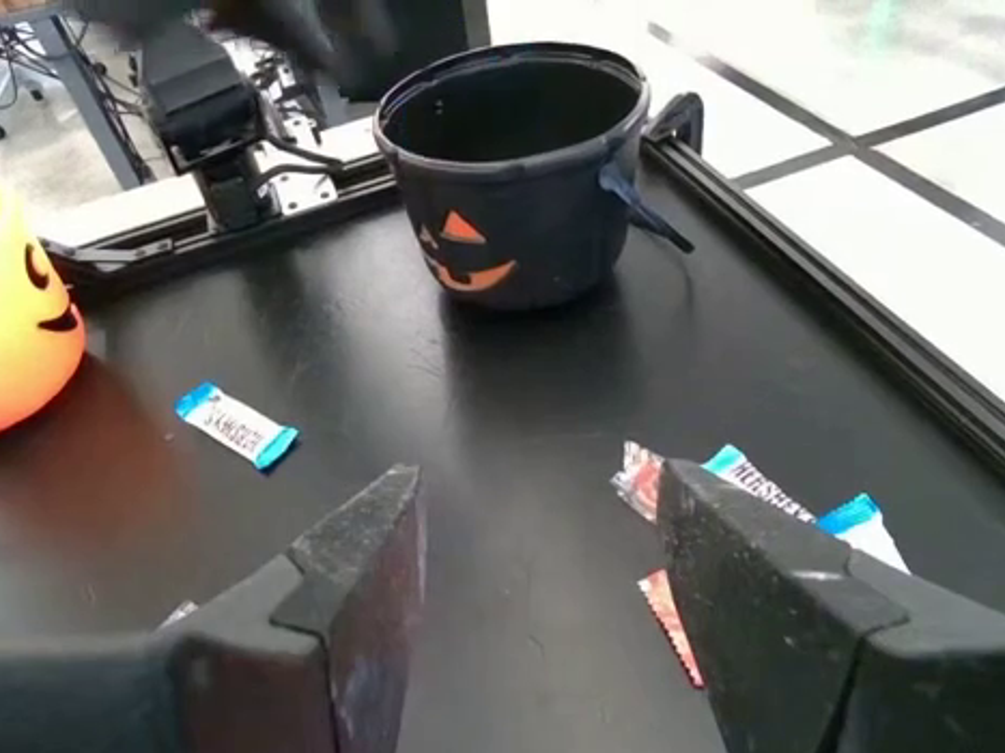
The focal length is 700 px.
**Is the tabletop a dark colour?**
Yes, it's black or dark grey.

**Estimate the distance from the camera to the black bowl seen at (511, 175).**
About 0.395 m

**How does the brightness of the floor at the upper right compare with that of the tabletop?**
The floor is very bright and washed out, while the tabletop is much darker.

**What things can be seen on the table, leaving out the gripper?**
There is a black bucket with an orange jack-o'-lantern face, part of an orange container with a black face, and several small wrapped candies.

